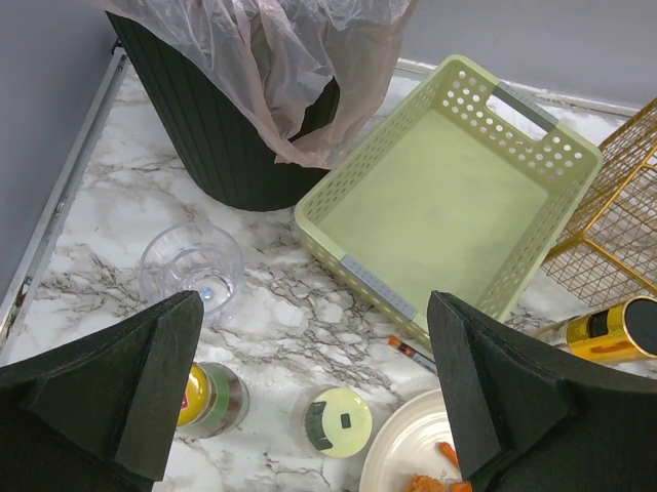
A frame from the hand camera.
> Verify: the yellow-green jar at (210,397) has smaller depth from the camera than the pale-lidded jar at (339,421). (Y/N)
Y
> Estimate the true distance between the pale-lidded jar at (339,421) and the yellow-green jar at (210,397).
I get 10.1 cm.
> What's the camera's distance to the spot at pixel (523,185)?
Looks like 51.0 cm.
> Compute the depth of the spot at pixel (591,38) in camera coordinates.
The depth is 50.9 cm.
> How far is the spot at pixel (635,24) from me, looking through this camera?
Approximately 48.4 cm.
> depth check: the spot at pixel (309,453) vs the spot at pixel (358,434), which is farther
Looks like the spot at pixel (309,453).
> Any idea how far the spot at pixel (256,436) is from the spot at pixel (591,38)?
They're about 61.5 cm apart.
